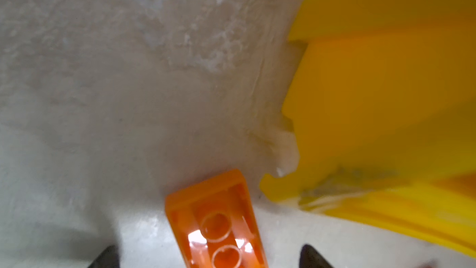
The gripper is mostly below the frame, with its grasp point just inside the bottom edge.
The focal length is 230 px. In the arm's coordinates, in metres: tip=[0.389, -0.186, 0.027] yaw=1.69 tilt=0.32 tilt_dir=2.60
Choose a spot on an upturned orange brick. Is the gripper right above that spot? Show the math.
Upturned orange brick: at (220, 252)
Going straight down, the gripper lands at: (206, 256)
Error right in the picture ~ 0.006 m
Error up in the picture ~ 0.000 m
Picture right, in the arm's axes = (cos(yaw), sin(yaw)) = (cos(1.69), sin(1.69)) = (-0.119, 0.993)
Picture up, in the arm's axes = (-sin(yaw), cos(yaw)) = (-0.993, -0.119)
Move = error right * picture right + error up * picture up = 0.006 * (-0.119, 0.993) + 0.000 * (-0.993, -0.119) = (-0.001, 0.006) m
Target = tip + move = (0.389, -0.186) + (-0.001, 0.006) = (0.388, -0.180) m
Length of the move = sqrt((-0.001)**2 + 0.006**2) = 0.006 m
Lined up (within 0.02 m)? 0.006 < 0.02, so yes
